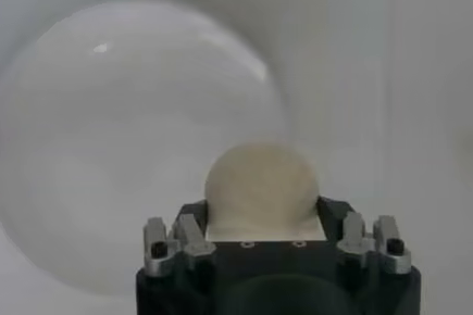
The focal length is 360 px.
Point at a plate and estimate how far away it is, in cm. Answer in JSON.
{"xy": [116, 127], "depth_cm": 38.6}
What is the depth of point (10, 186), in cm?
35.1
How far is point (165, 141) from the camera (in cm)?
40.6
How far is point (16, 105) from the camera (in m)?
0.349
